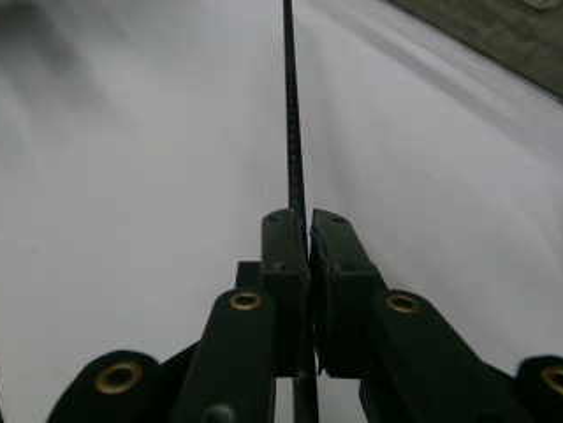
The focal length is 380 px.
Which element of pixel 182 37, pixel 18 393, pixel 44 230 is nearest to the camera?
pixel 18 393

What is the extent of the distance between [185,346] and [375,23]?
0.645 feet

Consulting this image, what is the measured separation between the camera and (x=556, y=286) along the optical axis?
0.139 metres

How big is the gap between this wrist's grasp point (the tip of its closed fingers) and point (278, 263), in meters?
0.038

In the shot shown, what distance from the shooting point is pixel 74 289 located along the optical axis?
6.18 inches

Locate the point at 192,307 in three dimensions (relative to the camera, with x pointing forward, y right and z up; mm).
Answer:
(148, -35, -38)

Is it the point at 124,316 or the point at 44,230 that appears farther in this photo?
the point at 44,230

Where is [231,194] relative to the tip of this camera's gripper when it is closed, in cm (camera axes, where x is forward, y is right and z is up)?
(6.0, -2.6, 1.4)

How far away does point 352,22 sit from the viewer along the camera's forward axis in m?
0.222

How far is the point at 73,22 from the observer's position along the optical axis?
25.5cm

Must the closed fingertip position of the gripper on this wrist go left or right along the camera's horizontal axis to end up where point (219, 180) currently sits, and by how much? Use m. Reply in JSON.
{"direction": "left", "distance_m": 0.033}

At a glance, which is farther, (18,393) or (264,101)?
(264,101)

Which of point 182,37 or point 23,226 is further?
point 182,37

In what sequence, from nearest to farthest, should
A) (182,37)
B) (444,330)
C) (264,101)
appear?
(444,330)
(264,101)
(182,37)

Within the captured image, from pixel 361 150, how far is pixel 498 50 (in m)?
0.084

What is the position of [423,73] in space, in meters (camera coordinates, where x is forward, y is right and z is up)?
(0.197, 0.071, 0.070)

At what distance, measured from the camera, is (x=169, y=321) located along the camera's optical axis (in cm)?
14.6

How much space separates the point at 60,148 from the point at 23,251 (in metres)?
0.059

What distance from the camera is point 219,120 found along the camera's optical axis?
19.6 cm

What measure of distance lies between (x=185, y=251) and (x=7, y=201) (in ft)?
0.333

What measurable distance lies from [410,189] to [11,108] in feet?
0.748

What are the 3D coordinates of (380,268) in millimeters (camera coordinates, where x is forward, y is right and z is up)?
(149, 38, -22)

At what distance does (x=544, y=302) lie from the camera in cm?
13.7

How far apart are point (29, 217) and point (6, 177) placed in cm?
3.4

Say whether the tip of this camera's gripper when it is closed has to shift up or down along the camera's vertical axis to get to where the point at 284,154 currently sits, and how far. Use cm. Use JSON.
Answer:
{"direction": "up", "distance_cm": 3.3}

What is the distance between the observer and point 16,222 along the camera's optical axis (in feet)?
0.581

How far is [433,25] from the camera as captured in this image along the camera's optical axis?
0.209 meters
